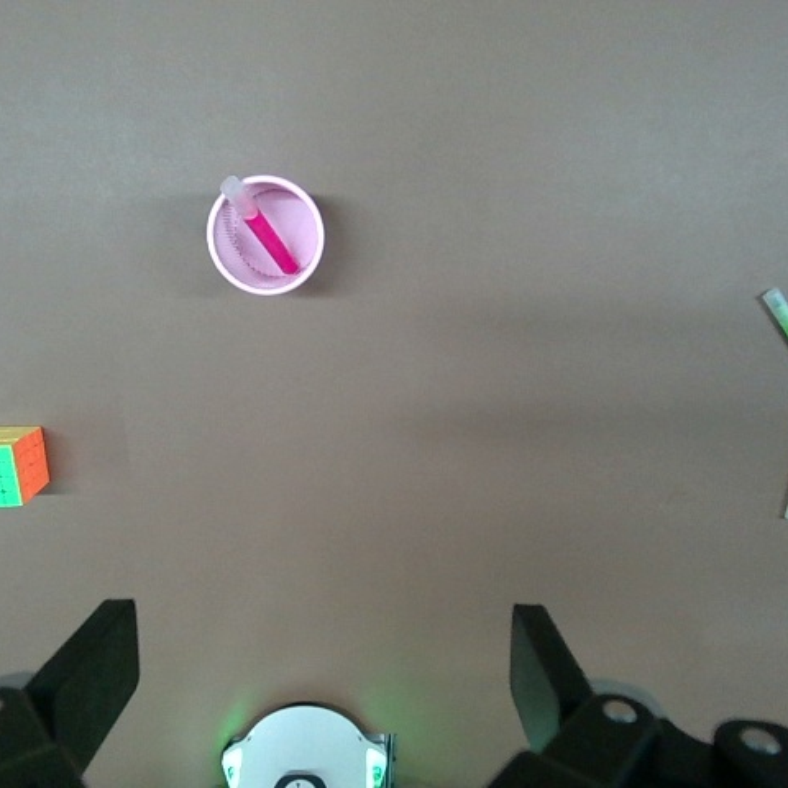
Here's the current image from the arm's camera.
(1) How should the TCP move, along its own three axes, to reach the pink marker (inches)? A rough figure will do.
Solution: 3 in to the left; 7 in up; 13 in forward
